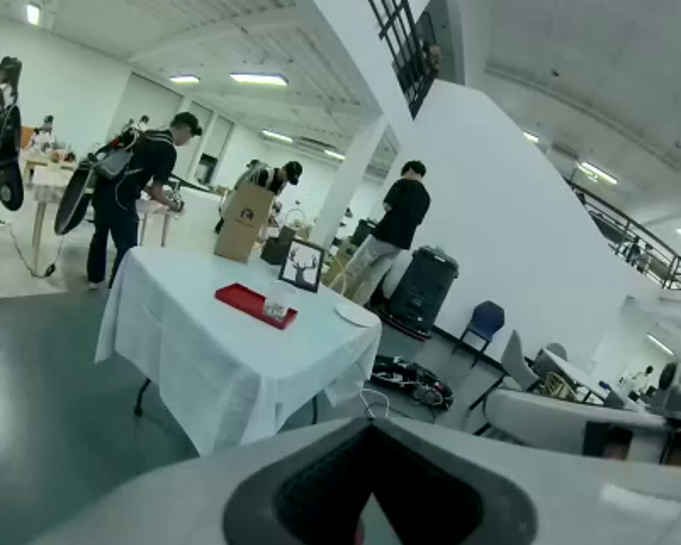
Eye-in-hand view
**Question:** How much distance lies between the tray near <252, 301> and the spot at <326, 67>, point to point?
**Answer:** 3.35 m.

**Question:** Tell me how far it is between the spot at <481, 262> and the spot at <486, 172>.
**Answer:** 1.27 m.

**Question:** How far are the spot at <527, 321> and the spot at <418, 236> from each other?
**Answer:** 1.89 m.

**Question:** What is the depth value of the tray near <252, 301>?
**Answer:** 0.65 m.

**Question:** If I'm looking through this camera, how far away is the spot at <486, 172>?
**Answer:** 3.10 m.

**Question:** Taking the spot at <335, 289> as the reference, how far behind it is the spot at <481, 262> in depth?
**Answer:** 0.44 m.

